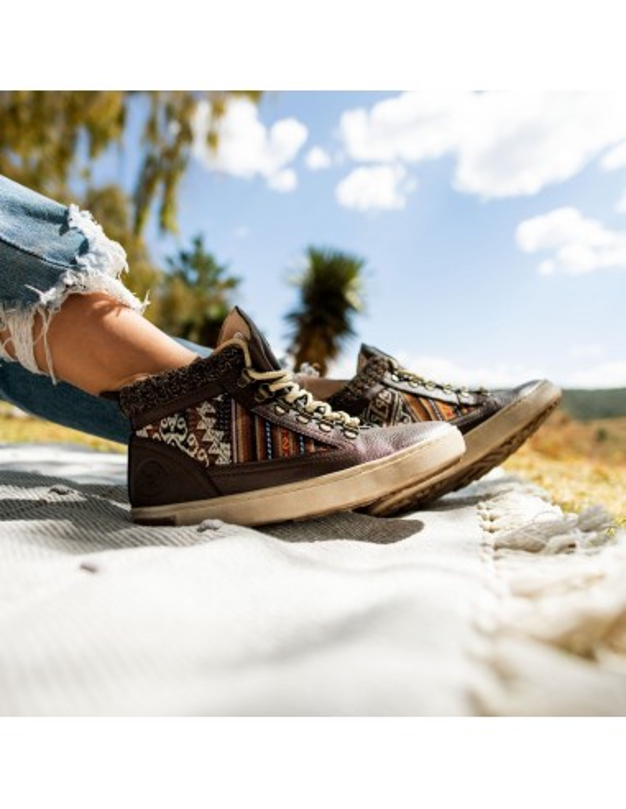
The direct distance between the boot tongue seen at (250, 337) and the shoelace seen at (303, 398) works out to 7.0 centimetres.
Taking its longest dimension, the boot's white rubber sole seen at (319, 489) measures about 27.2 centimetres.
